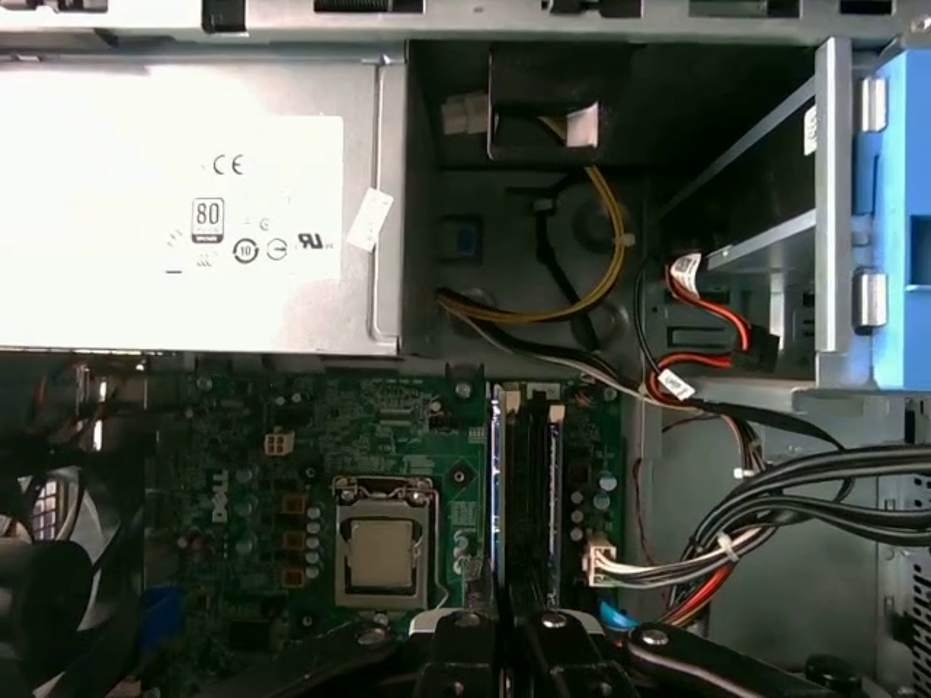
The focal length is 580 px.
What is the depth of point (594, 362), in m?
0.28
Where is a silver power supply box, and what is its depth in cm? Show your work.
Location: (201, 202)
Opposite edges: (216, 54), (216, 351)
Apparent size = 351 - 54 = 297 px
True size ≈ 7.8 cm
Depth = focal length × true size / apparent size = 580 × 7.8 / 297 = 15.2 cm
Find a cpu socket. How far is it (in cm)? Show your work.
Location: (383, 512)
Opposite edges: (384, 477), (384, 608)
Apparent size = 608 - 477 = 131 px
True size ≈ 6.4 cm
Depth = focal length × true size / apparent size = 580 × 6.4 / 131 = 28.3 cm
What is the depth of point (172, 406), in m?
0.28
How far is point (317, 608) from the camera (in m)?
0.29
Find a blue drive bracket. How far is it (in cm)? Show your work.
Location: (893, 156)
Opposite edges: (892, 60), (892, 388)
Apparent size = 388 - 60 = 328 px
True size ≈ 8.0 cm
Depth = focal length × true size / apparent size = 580 × 8.0 / 328 = 14.1 cm
